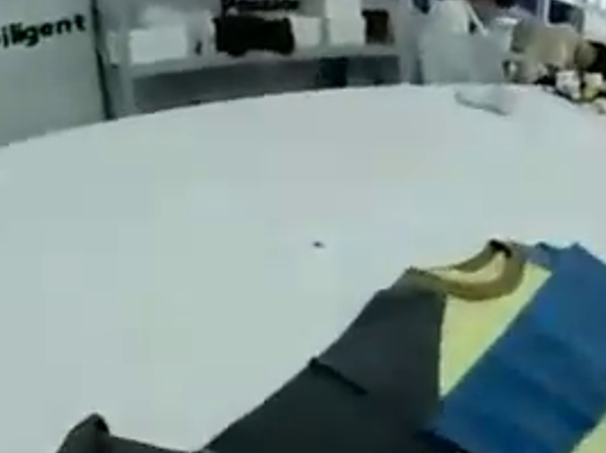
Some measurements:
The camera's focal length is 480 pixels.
<question>What distance is the point at (69, 3) from the camera at (cm)? Reply in plain English.</question>
<answer>It's 204.6 cm away.</answer>
<question>Depth of the point at (347, 17) from the viewer (cm)? Reply in plain English.</question>
<answer>That's 234.4 cm.</answer>
<question>The point at (390, 394) or the point at (94, 210): which one is farther away from the camera? Reply in plain English.</question>
<answer>The point at (94, 210) is more distant.</answer>
<question>How much is the distance from the point at (276, 233) to the point at (456, 10) (cm)? Reply in plain English.</question>
<answer>Roughly 182.2 cm.</answer>
<question>The point at (176, 171) and the point at (276, 233): which is further from the camera? Reply in plain English.</question>
<answer>The point at (176, 171) is deeper.</answer>
